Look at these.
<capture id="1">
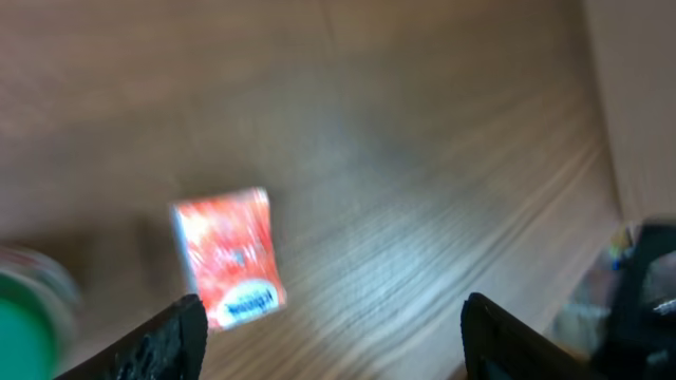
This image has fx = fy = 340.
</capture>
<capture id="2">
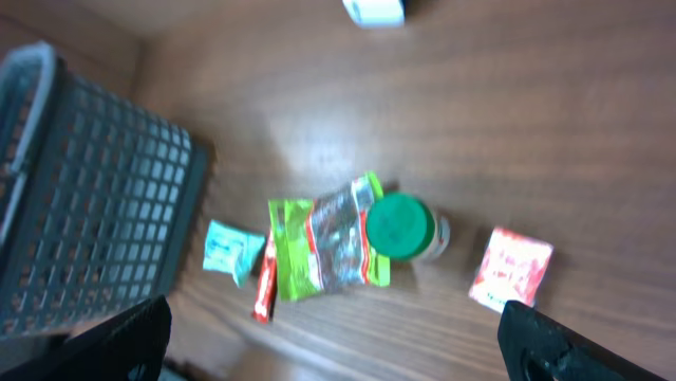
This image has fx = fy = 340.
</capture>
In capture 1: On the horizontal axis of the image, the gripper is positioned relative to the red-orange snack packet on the right.
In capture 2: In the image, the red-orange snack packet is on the right.
